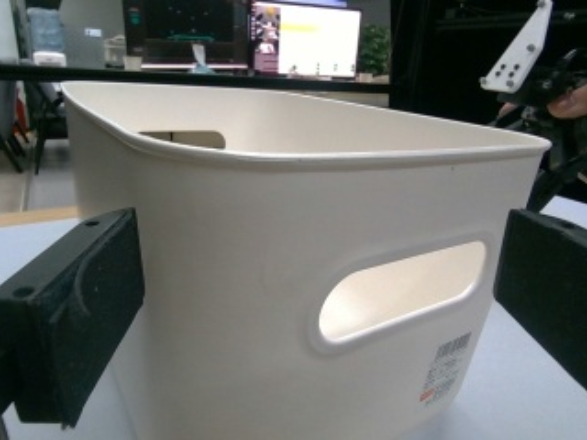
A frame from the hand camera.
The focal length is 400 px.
Pixel [343, 41] is at a depth of 222 cm.
Out of the white plastic bin seen at [283, 200] and pixel [534, 125], closest to the camera is the white plastic bin seen at [283, 200].
The distance separating the white plastic bin seen at [283, 200] and pixel [343, 41] is roughly 235 cm.
The camera's distance to pixel [382, 131] comes out to 27 cm.
Pixel [402, 39] sits 143 cm from the camera.
The distance from the camera to pixel [43, 96] exceeds that to pixel [301, 125] by 243 cm.
